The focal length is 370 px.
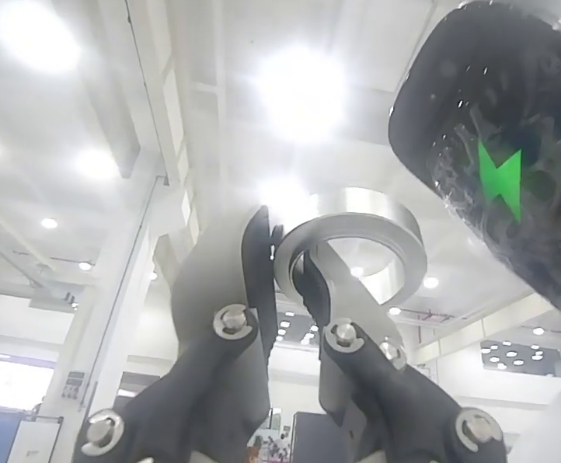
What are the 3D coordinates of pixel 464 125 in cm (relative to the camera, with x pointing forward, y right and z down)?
(24.4, 12.3, -7.1)

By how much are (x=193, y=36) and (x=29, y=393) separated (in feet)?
19.806

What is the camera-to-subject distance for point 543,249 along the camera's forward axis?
0.728 ft

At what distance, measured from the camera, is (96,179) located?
244.39 inches

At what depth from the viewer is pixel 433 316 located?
892.5cm

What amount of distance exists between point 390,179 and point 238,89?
2.925 m

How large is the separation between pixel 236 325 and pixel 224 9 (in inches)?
216.97

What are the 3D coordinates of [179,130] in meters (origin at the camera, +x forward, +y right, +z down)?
(6.298, -1.688, -1.677)

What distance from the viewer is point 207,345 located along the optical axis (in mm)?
87

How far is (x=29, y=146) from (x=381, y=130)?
206.00 inches

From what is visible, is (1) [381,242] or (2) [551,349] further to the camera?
(2) [551,349]

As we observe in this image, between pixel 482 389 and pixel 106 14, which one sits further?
pixel 482 389

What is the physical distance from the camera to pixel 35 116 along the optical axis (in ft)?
16.720

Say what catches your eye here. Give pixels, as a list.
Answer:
- silver metal ring [357,230]

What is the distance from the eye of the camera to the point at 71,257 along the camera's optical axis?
7.062 meters

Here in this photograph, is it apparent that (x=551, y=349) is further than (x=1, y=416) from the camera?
Yes

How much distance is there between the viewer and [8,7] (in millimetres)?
4053

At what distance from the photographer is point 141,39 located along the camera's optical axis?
14.879 feet
